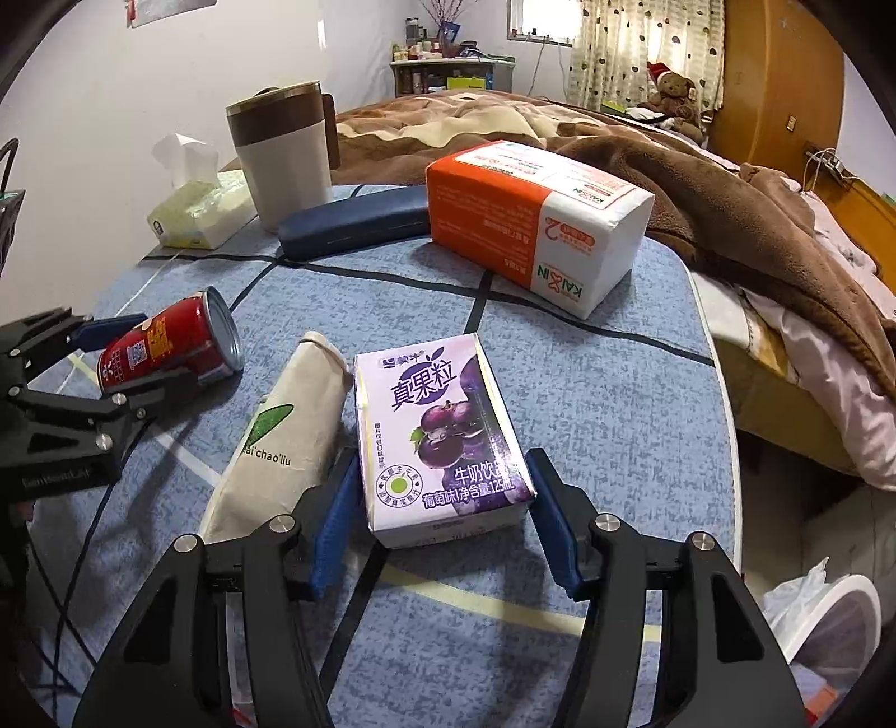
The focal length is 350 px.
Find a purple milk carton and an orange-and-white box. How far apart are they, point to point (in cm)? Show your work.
Purple milk carton: pixel (443, 469), depth ≈ 10.0 cm
Orange-and-white box: pixel (542, 218), depth ≈ 16.3 cm
Gap across the image ≈ 12.1 cm
Depth gap = 16.3 - 10.0 = 6.3 cm
Straight-line distance = √(gap across the image² + depth gap²) = √(12.1² + 6.3²) = 13.6 cm
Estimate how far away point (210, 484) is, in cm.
13.0
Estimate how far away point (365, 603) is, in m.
0.10
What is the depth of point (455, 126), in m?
0.57
